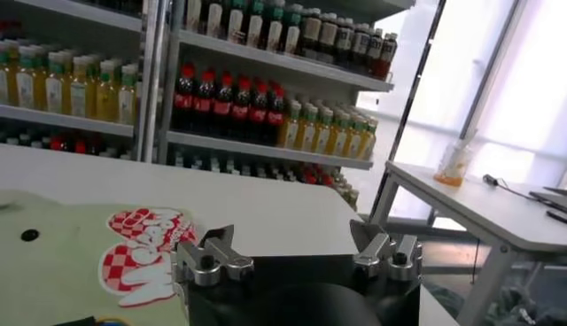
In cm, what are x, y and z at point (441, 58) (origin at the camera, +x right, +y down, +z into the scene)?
(103.4, -71.9, 195.1)

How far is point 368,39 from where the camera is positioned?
1192 millimetres

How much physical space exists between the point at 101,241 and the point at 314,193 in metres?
0.41

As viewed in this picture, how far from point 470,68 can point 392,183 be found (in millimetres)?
1441

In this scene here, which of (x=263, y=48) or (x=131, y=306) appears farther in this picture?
(x=263, y=48)

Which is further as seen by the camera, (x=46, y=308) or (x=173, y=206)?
(x=173, y=206)

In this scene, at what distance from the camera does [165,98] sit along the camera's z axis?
1031mm

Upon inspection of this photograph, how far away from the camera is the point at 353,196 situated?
1355 millimetres

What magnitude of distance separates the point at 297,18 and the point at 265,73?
0.36 meters

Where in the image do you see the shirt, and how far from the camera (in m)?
(61, 265), 0.297 m

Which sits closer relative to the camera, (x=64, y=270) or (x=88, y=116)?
(x=64, y=270)

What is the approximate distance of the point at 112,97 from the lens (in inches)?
40.06

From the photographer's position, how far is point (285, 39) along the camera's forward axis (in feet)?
3.72

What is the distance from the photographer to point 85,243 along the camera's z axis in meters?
0.33

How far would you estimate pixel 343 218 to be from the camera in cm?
56.1

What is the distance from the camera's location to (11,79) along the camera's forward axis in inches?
36.68

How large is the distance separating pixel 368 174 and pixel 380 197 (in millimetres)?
762

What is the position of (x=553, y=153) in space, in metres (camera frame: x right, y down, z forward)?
(2.314, -0.112, 2.533)
